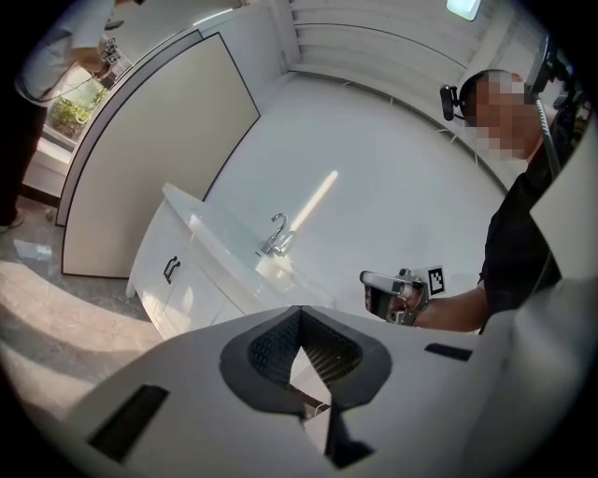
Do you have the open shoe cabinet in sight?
Nope

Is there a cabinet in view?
Yep

